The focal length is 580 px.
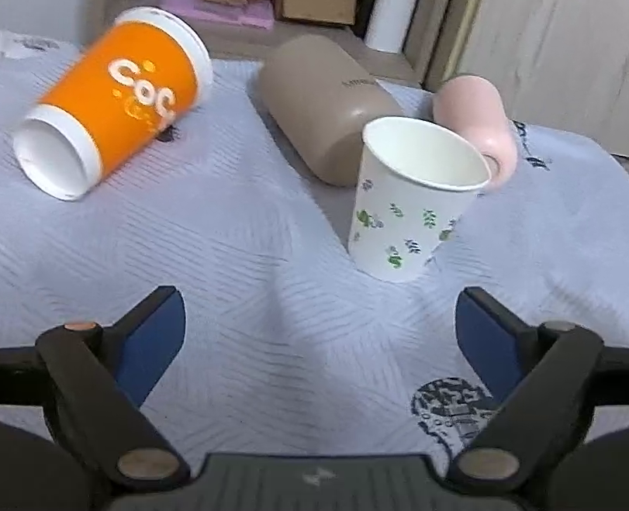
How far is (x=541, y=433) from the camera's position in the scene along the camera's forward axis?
69 mm

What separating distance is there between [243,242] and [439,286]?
0.404ft

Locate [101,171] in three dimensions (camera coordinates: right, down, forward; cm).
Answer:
(-12.8, -4.7, 32.8)

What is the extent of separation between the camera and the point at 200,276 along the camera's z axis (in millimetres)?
319

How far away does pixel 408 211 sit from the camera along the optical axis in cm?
31.3

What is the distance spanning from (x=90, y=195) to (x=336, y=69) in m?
0.187

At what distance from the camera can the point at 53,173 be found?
32.7 cm

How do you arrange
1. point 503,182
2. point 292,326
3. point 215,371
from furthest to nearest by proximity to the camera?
1. point 503,182
2. point 292,326
3. point 215,371

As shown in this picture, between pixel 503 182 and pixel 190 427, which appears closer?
pixel 190 427

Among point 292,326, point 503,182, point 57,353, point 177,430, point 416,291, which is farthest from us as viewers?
point 503,182

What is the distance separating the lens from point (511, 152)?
1.373 ft

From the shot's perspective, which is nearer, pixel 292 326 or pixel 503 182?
pixel 292 326

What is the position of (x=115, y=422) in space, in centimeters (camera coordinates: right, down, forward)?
(-2.6, 2.3, 7.2)

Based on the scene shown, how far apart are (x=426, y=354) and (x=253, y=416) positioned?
104 mm

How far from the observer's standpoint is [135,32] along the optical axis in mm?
360

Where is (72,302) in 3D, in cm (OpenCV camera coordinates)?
(-12.4, 2.7, 28.1)

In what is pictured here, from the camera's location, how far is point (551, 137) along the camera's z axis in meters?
0.562

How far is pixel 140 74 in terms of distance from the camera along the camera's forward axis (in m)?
0.345

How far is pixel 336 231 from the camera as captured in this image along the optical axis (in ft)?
1.226

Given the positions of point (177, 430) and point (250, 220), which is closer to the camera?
point (177, 430)

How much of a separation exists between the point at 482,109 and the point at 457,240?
0.117m

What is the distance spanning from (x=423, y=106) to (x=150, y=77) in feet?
0.865

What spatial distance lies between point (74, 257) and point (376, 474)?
280 mm
